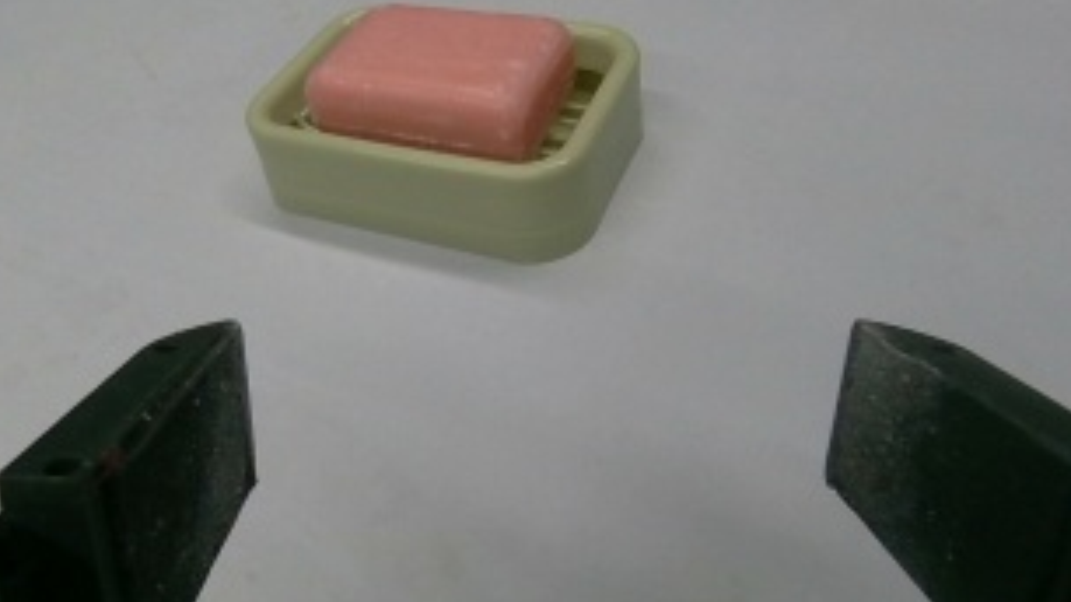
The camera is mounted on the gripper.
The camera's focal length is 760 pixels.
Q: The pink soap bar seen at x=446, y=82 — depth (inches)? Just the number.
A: 9.1
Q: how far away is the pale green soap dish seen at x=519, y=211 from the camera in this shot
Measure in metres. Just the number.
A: 0.223
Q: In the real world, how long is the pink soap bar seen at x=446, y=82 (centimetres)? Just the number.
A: 8.0
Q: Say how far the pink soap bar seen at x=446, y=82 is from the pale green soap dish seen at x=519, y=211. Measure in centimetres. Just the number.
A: 4.6
